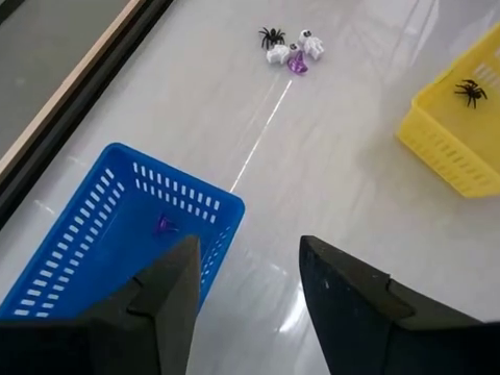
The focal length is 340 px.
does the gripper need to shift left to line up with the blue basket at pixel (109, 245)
Yes
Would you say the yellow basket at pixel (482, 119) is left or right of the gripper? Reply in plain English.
Right, that's it.
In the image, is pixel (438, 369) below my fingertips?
Yes.
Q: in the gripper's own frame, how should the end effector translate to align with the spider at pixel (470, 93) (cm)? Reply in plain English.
The move is 25.3 centimeters right and 3.2 centimeters up.
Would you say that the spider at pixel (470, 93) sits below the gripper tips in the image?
No.
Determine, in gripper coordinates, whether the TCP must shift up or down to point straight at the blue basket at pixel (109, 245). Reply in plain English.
In the end effector's frame, pointing straight at the blue basket at pixel (109, 245) requires the gripper to move down.
